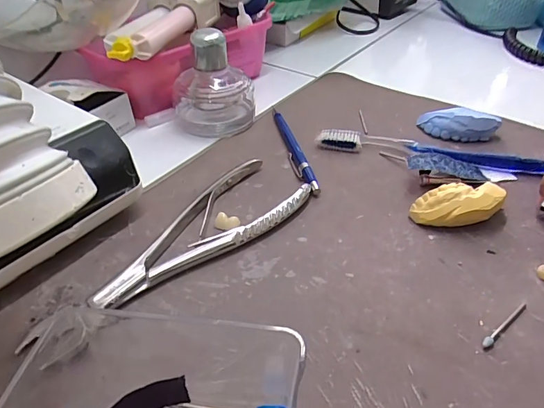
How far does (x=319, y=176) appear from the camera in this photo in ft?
1.051

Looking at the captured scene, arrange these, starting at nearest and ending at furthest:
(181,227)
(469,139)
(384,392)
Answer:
1. (384,392)
2. (181,227)
3. (469,139)

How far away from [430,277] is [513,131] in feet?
0.688

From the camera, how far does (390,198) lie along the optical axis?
30.2 cm

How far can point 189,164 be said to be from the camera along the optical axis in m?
0.336

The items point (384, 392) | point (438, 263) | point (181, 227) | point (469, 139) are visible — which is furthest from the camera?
point (469, 139)

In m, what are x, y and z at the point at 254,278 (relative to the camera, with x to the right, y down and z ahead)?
(-0.011, 0.045, 0.247)

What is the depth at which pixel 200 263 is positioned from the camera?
0.252 meters

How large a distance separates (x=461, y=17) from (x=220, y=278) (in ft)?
1.837

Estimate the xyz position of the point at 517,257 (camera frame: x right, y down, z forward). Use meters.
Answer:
(0.156, 0.034, 0.255)

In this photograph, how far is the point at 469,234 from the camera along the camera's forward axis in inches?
10.68

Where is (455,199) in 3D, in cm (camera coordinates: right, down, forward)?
(12.0, -0.3, 26.5)

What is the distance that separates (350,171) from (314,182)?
41 millimetres

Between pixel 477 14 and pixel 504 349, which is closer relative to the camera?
pixel 504 349

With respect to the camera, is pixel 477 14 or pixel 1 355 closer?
pixel 1 355

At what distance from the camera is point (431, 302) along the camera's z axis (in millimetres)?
230

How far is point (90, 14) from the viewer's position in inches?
13.60

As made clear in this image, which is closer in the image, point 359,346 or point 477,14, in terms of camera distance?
point 359,346

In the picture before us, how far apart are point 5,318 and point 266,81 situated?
36.0 cm

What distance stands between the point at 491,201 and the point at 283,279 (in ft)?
0.477

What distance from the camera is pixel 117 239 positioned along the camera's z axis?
273 mm

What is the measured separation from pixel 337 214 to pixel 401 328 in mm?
96

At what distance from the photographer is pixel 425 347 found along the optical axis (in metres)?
0.209
